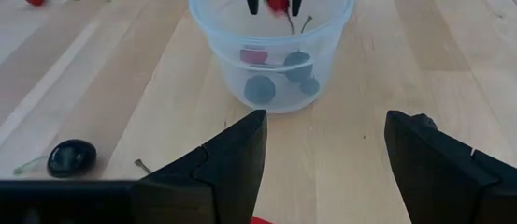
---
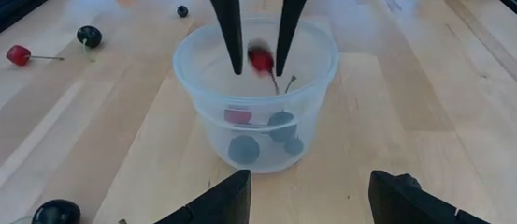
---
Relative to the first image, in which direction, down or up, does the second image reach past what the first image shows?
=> up
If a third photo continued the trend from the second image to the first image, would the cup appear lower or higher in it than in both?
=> higher
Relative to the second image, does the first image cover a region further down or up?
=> down
